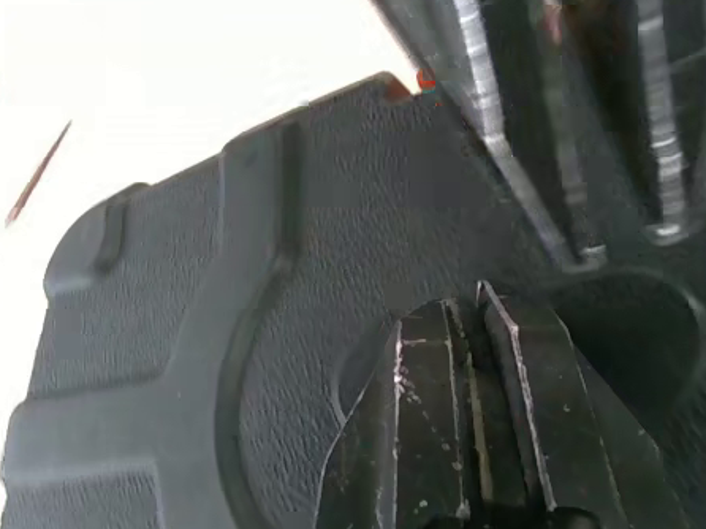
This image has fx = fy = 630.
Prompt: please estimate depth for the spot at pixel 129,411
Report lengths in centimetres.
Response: 14.0 cm

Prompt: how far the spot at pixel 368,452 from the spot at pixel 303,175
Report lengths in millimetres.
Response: 91 mm

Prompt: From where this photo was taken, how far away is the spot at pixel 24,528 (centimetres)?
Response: 14.2 cm

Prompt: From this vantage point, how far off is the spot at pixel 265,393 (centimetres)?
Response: 12.4 cm

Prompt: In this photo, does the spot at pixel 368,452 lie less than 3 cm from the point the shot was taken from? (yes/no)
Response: No

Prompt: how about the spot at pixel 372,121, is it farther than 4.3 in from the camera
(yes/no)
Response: Yes

